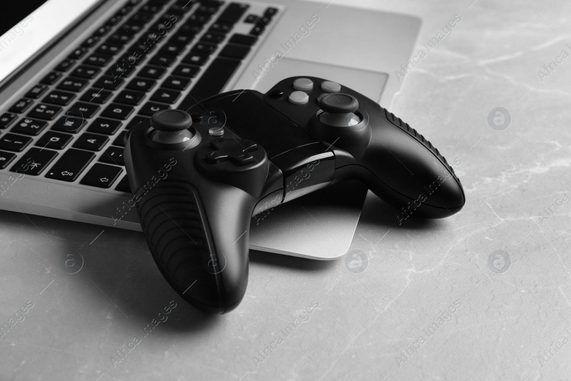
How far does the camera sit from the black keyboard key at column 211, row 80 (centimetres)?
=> Seen from the camera, the black keyboard key at column 211, row 80 lies at a depth of 45.4 cm.
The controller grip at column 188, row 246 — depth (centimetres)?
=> The controller grip at column 188, row 246 appears at a camera distance of 32.1 cm.
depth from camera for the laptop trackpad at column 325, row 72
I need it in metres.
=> The camera is separated from the laptop trackpad at column 325, row 72 by 0.487 m.
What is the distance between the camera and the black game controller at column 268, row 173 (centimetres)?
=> The black game controller at column 268, row 173 appears at a camera distance of 34.4 cm.
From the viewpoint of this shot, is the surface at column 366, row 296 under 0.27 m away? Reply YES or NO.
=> NO
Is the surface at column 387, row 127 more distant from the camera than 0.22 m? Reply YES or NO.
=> YES
